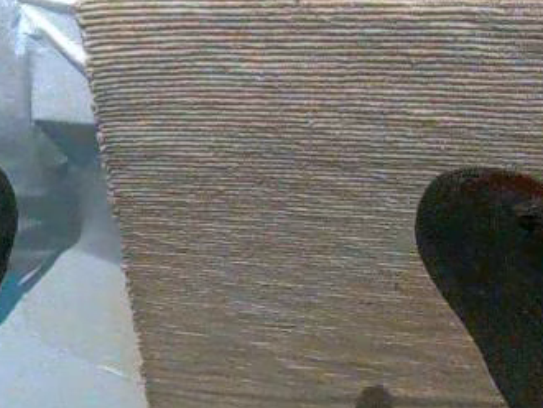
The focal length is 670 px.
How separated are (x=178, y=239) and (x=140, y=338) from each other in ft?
0.146

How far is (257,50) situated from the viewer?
0.445 ft

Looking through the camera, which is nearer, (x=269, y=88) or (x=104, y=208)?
(x=269, y=88)

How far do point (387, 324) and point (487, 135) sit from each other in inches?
2.38

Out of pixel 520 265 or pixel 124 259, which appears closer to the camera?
pixel 520 265

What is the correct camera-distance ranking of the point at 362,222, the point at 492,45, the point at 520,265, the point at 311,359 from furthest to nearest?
1. the point at 311,359
2. the point at 362,222
3. the point at 492,45
4. the point at 520,265

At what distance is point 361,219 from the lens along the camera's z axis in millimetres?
158

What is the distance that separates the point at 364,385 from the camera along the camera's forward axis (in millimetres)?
199

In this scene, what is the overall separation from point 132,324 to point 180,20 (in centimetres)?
10.9

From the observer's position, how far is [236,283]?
0.176 m

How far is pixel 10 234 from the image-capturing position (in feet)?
0.317

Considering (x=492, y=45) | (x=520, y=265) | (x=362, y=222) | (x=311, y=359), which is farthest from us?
(x=311, y=359)

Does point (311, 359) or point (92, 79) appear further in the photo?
point (311, 359)

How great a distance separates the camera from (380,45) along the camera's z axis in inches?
5.25

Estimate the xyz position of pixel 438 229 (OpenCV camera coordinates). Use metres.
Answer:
(0.024, 0.003, 0.102)

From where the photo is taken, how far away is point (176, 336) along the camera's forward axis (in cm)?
19.4

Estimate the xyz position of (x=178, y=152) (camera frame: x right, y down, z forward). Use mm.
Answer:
(-21, -12, 150)

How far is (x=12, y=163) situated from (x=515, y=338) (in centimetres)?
11.9

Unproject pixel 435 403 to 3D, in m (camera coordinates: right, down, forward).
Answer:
(0.045, 0.055, 0.200)

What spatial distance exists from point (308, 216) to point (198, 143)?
1.23 inches

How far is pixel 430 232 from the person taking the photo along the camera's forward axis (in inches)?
4.13

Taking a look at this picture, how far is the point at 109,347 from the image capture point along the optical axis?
217 mm

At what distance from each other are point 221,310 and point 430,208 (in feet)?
0.303
